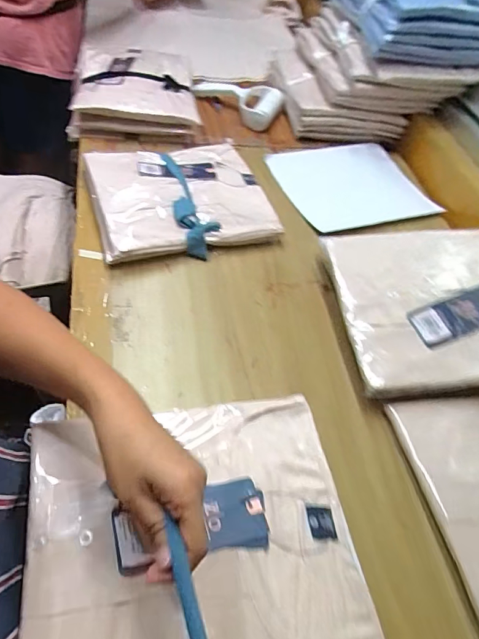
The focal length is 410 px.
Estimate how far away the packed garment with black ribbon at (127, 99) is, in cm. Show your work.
Edges: (71, 103), (196, 101)
Actual span ≈ 23.1 cm
Span in pixels = √((196 - 71)² + (103 - 101)²) = 125 px
Distance = focal length × actual span / span in pixels = 410 × 23.1 / 125 = 75.8 cm
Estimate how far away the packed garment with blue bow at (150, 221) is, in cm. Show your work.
Edges: (94, 214), (262, 188)
Actual span ≈ 25.7 cm
Span in pixels = √((262 - 94)² + (214 - 188)²) = 170 px
Distance = focal length × actual span / span in pixels = 410 × 25.7 / 170 = 62.0 cm
